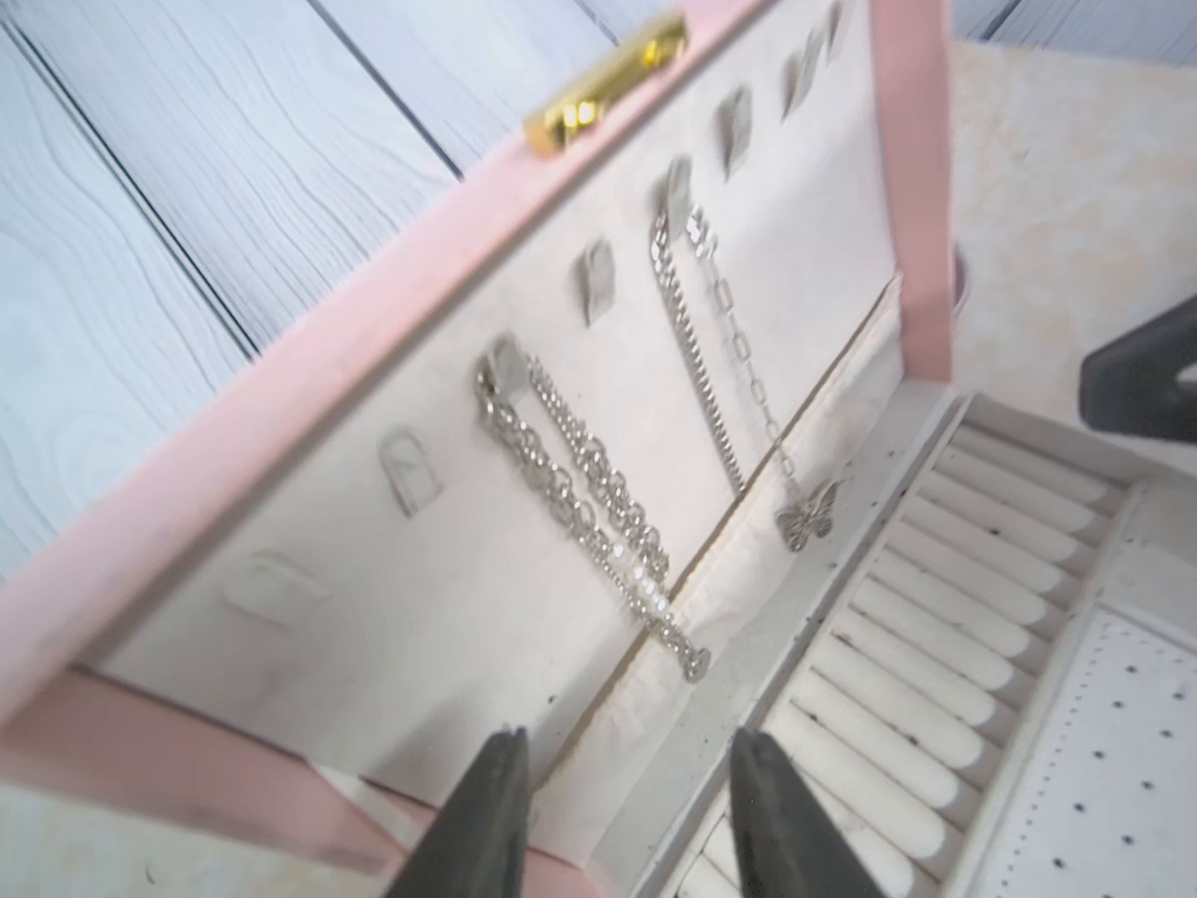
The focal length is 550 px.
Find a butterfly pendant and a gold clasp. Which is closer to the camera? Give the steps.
Butterfly pendant: at (804, 518), depth ≈ 20.0 cm
Gold clasp: at (651, 48), depth ≈ 8.3 cm
Comparison: 8.3 < 20.0
Answer: gold clasp
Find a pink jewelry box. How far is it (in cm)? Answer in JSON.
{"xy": [134, 611], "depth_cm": 7.4}
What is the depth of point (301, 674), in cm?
9.4
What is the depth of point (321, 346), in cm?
7.5
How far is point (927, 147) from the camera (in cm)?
15.5
